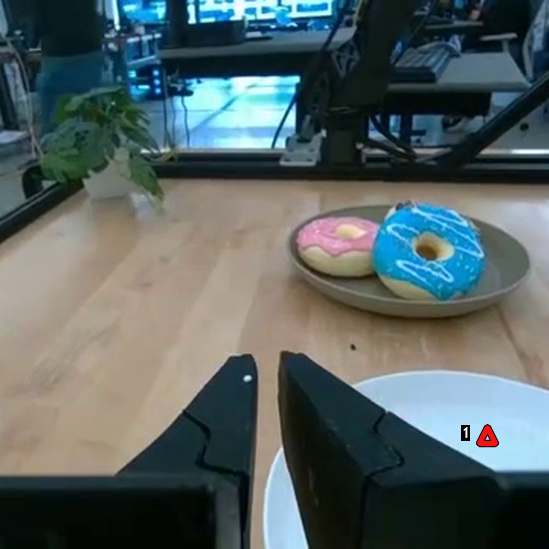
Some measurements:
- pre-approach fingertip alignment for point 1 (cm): 13.5 right, 11.3 down
